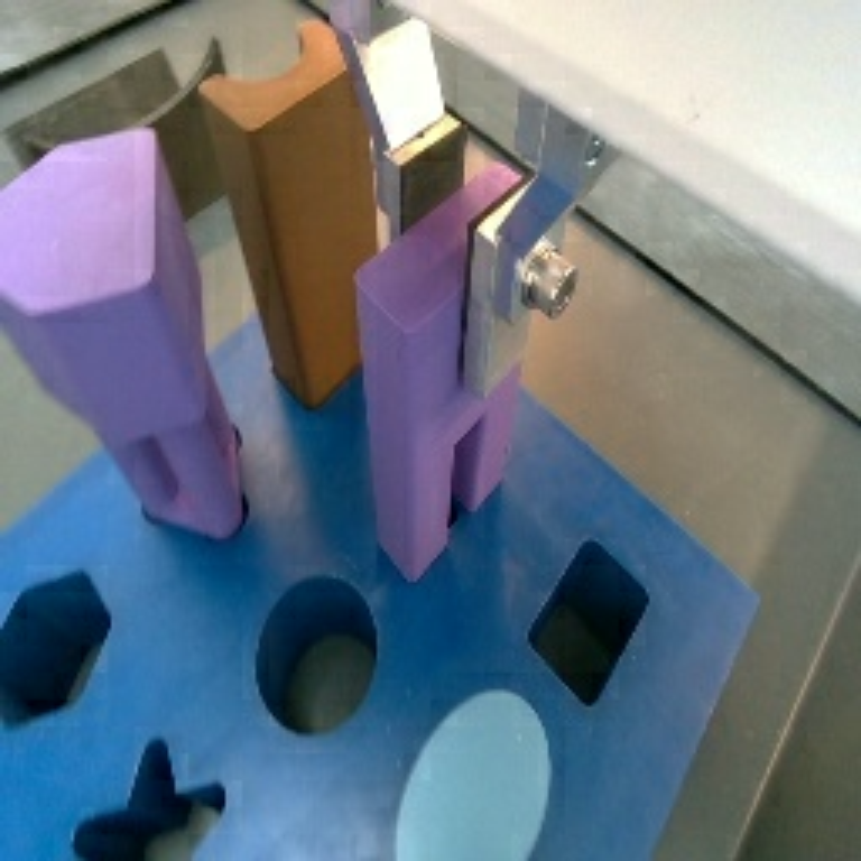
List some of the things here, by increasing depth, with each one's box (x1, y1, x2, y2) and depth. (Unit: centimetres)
light blue oval block: [397, 689, 552, 861]; 12.3 cm
brown block: [202, 20, 377, 407]; 16.4 cm
blue shape sorter board: [0, 320, 757, 861]; 18.3 cm

